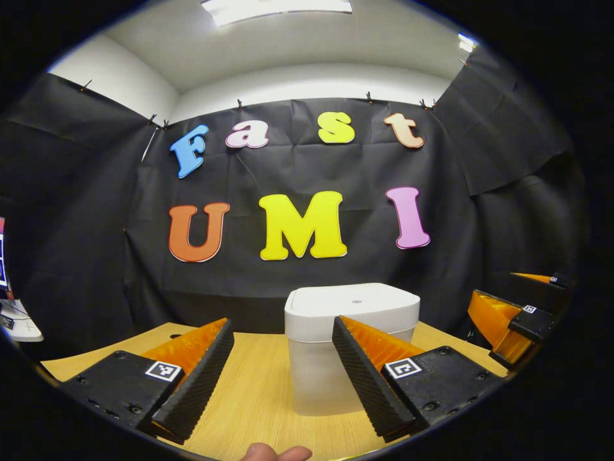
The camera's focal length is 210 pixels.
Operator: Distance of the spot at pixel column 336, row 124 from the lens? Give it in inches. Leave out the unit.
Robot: 39
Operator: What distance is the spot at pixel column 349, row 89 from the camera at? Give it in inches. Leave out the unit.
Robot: 43
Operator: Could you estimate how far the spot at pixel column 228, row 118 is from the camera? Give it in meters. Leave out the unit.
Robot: 0.99
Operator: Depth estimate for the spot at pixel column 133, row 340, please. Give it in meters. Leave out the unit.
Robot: 0.41
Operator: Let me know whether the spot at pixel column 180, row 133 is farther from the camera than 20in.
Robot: Yes.
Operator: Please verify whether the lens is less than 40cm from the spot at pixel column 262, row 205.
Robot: No.
